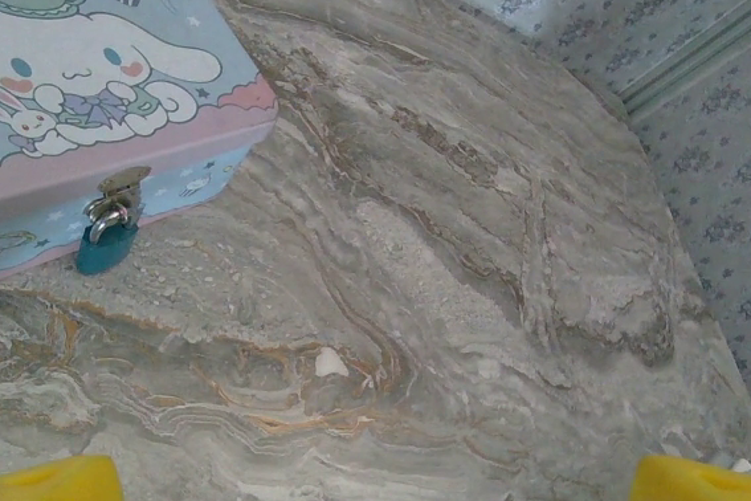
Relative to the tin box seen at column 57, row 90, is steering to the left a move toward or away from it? Toward
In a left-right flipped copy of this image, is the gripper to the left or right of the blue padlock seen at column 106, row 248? Left
